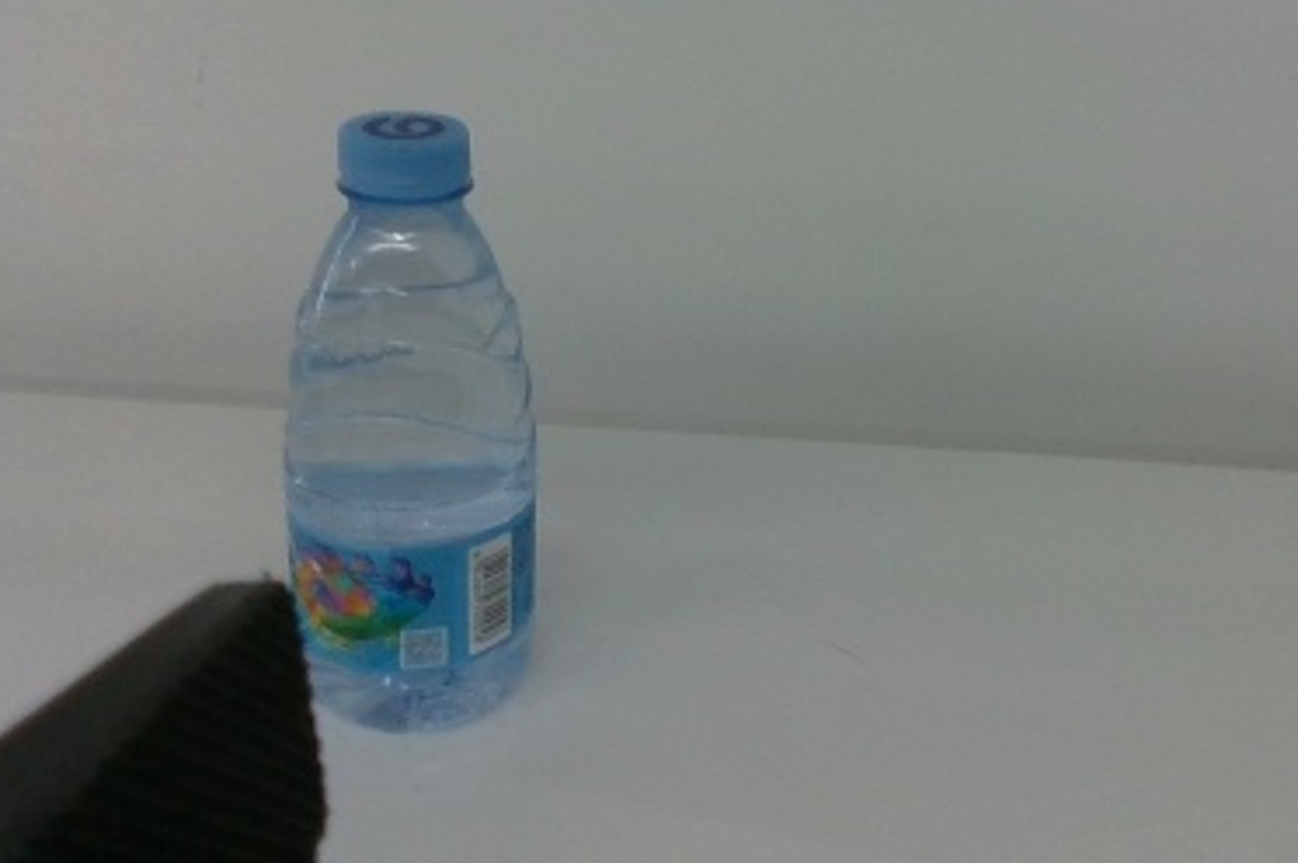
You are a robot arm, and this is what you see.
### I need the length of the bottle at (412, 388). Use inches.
6.6in

